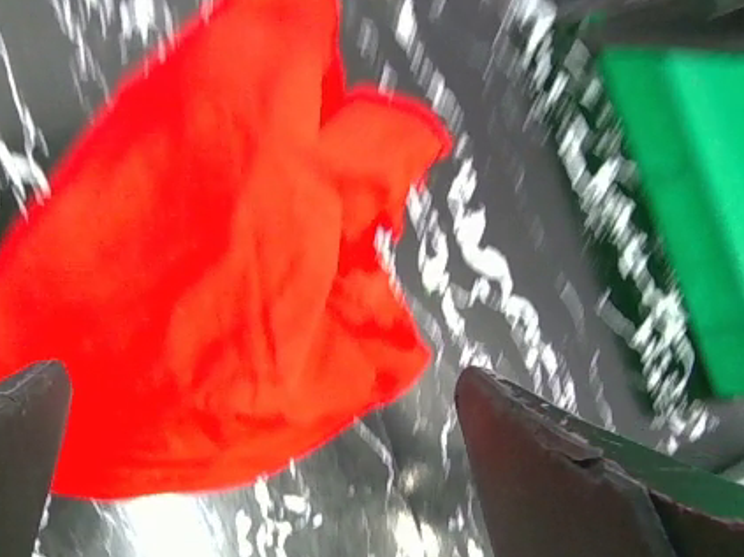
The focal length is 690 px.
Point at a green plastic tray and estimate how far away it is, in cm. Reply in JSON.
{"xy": [729, 132], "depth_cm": 58.6}
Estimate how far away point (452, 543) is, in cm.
41.6
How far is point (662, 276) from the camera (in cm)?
52.4
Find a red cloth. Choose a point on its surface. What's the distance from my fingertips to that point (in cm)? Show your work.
Where the fingertips would meet: pixel (262, 385), depth ≈ 14.9 cm
Red cloth: pixel (196, 271), depth ≈ 33.7 cm
Ahead = object depth - fingertip depth = 33.7 - 14.9 = 18.8 cm
Right of the fingertips ≈ -3.5 cm
Down from the fingertips ≈ -3.2 cm
Distance = √(ahead² + right² + down²) = √(18.8² + (-3.5)² + (-3.2)²) = 19.4 cm
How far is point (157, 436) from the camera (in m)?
0.336
